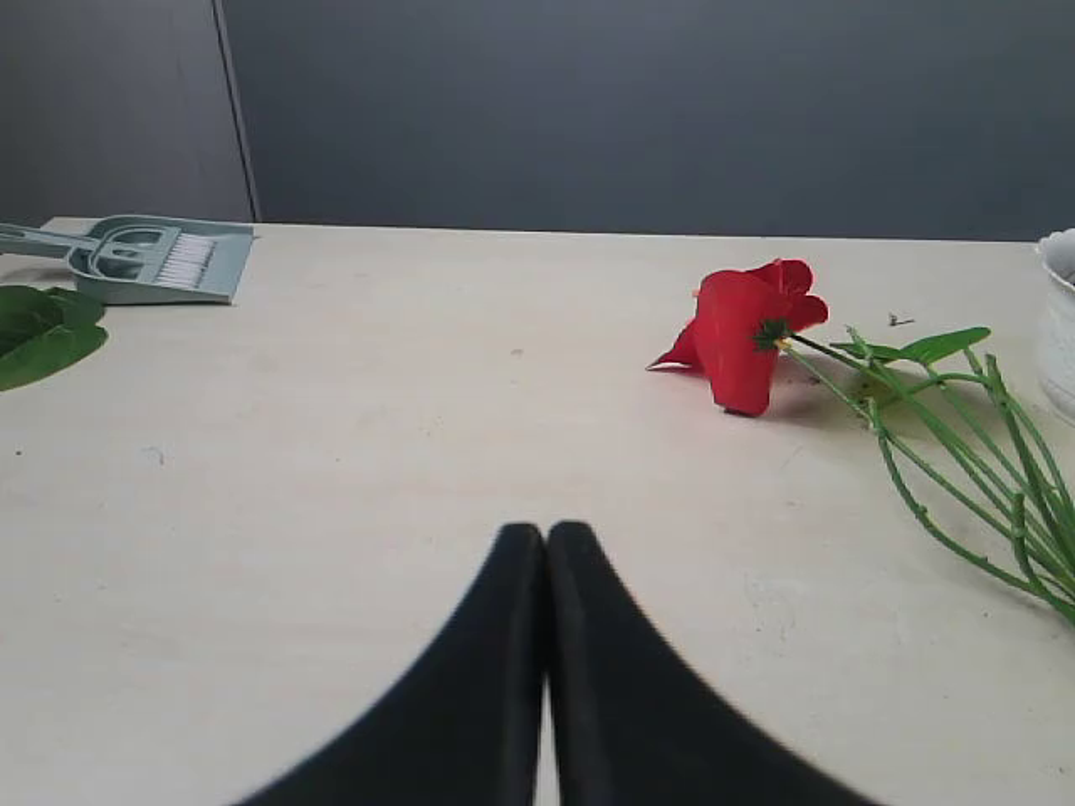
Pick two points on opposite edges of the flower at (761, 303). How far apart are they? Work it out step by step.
Actual size ≈ 7.9 cm
Edge pixels: (708, 383), (790, 260)
Size in pixels = sqrt((790 - 708)^2 + (383 - 260)^2) = 148 px
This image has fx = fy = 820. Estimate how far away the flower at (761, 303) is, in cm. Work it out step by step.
Distance = focal length * actual size / size in pixels = 820 * 7.9 / 148 = 43.8 cm
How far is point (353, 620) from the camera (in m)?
0.331
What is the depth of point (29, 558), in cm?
35.8
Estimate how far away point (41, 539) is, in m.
0.367
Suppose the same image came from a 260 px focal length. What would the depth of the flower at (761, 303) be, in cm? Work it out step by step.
Distance = focal length * actual size / size in pixels = 260 * 7.9 / 148 = 13.9 cm
